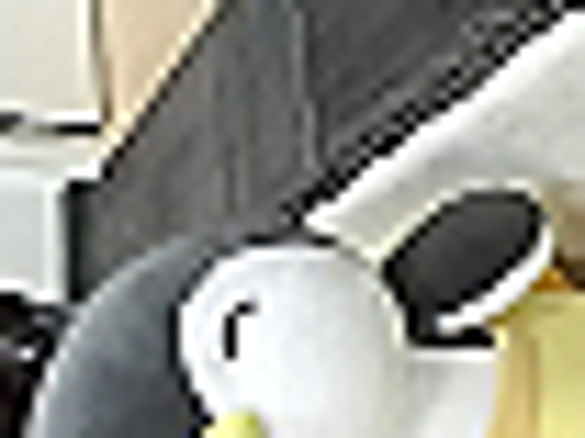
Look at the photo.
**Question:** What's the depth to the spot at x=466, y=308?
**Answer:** 27.6 centimetres

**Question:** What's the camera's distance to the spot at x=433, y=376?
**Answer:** 26.4 centimetres

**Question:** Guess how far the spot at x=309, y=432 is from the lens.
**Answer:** 24.0 centimetres

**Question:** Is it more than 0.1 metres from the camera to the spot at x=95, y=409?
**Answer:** Yes

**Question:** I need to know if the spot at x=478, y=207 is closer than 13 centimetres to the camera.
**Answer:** No

